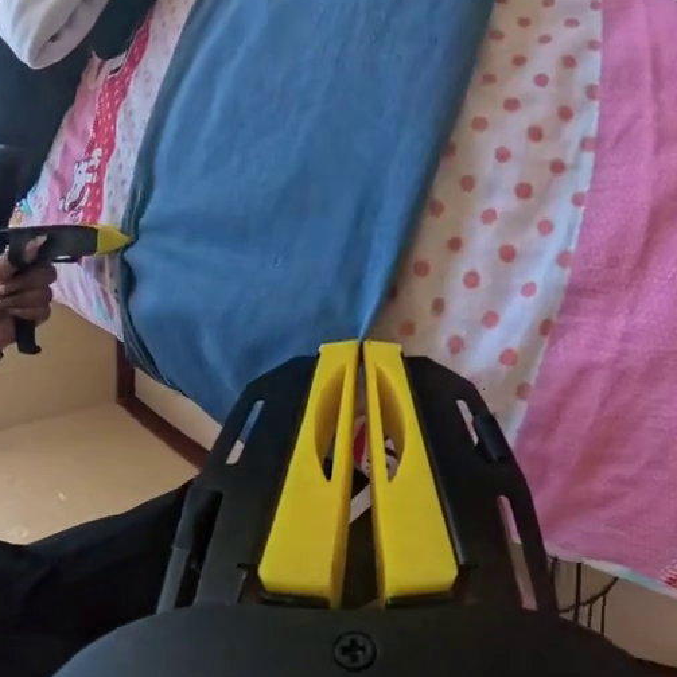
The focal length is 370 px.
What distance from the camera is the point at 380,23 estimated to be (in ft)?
0.595

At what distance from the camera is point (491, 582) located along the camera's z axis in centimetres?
5.4

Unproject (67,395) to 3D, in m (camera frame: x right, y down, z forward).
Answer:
(-1.207, 0.234, 1.422)

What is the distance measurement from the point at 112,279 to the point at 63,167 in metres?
0.307

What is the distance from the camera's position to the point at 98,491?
3.562 ft

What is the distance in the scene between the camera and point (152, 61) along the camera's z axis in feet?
1.063

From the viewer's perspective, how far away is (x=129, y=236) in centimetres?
32.8

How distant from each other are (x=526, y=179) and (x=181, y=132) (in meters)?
0.276

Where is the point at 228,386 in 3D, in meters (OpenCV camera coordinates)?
(-0.078, 0.033, 0.257)

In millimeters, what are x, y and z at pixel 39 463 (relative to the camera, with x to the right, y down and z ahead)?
(-1112, 442, 1093)

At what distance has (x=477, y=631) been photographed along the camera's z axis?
43mm

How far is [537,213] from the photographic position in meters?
0.157

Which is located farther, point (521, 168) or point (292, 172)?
point (292, 172)

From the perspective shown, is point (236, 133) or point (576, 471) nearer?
point (576, 471)

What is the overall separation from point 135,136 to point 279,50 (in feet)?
0.689

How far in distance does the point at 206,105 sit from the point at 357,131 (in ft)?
0.500

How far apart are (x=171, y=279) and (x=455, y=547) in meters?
0.288

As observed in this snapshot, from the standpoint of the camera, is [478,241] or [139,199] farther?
[139,199]

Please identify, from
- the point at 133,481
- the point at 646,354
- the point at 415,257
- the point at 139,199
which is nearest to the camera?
the point at 646,354

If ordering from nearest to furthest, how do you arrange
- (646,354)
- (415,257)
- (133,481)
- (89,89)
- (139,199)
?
(646,354) < (415,257) < (139,199) < (89,89) < (133,481)

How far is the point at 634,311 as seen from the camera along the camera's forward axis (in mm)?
132

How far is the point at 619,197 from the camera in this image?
13.5 centimetres

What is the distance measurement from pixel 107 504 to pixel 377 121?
53.16 inches
